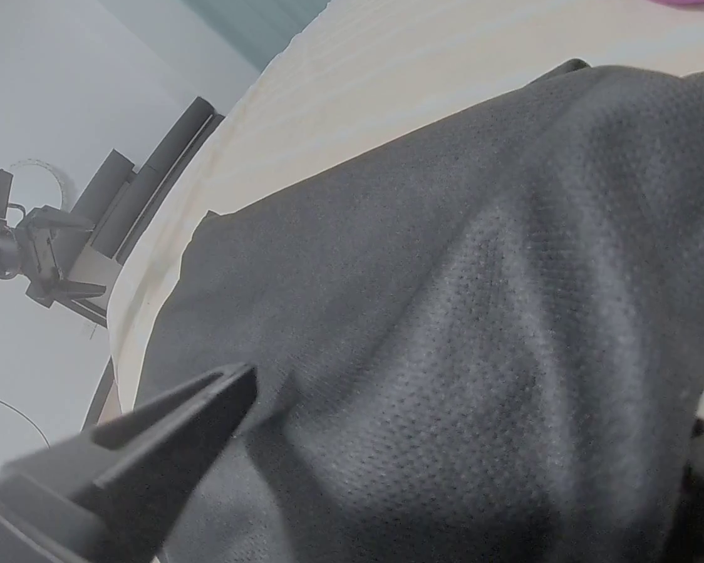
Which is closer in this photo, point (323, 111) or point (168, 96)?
point (323, 111)

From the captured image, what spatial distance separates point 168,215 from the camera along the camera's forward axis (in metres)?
0.574

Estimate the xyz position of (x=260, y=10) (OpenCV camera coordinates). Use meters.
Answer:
(-0.623, -1.621, 1.533)

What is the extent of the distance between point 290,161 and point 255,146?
14.5cm

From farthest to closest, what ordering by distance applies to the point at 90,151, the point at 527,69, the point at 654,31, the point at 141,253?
the point at 90,151
the point at 141,253
the point at 527,69
the point at 654,31

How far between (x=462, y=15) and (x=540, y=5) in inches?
3.13

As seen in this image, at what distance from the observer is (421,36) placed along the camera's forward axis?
0.728ft

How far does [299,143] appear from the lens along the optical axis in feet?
0.920

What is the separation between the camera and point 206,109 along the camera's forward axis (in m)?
1.922

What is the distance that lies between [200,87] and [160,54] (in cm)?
35.8

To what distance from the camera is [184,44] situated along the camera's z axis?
1.705m

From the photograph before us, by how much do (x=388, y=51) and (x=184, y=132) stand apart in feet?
6.972

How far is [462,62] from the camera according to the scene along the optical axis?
164 millimetres

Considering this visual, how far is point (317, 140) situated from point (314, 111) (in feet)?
0.223

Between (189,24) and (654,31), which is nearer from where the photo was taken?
(654,31)

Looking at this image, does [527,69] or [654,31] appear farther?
[527,69]

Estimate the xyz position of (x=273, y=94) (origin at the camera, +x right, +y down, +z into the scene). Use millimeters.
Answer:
(-144, -316, 495)

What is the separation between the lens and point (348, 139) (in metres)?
0.215

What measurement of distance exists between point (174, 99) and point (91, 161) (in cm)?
67.9

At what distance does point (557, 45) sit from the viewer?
11.4cm

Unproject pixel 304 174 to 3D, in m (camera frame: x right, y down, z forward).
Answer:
(-0.038, -0.080, 0.239)

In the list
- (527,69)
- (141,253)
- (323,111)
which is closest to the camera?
(527,69)

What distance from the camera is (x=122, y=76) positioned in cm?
158.3
